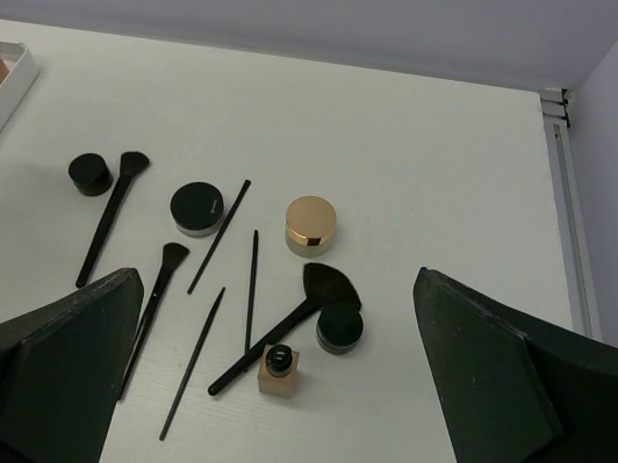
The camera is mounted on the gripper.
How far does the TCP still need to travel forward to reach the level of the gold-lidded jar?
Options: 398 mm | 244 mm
244 mm
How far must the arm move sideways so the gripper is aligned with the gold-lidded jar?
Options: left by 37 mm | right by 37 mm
right by 37 mm
